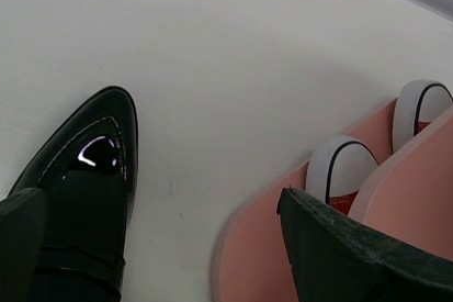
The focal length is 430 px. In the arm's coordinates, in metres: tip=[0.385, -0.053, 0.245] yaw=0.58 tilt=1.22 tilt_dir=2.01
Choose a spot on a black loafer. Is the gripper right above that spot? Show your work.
Black loafer: pixel (83, 169)
Going straight down, the gripper lands at: (92, 237)
Error right in the picture ~ -0.006 m
Error up in the picture ~ 0.048 m
Picture right, in the arm's axes = (cos(yaw), sin(yaw)) = (cos(0.58), sin(0.58)) = (0.836, 0.548)
Picture up, in the arm's axes = (-sin(yaw), cos(yaw)) = (-0.548, 0.836)
Move = error right * picture right + error up * picture up = -0.006 * (0.836, 0.548) + 0.048 * (-0.548, 0.836) = (-0.031, 0.037) m
New position = tip + move = (0.385, -0.053) + (-0.031, 0.037) = (0.354, -0.016) m
Length of the move = sqrt((-0.031)**2 + 0.037**2) = 0.048 m
Lined up (within 0.02 m)? 0.048 >= 0.02, so no
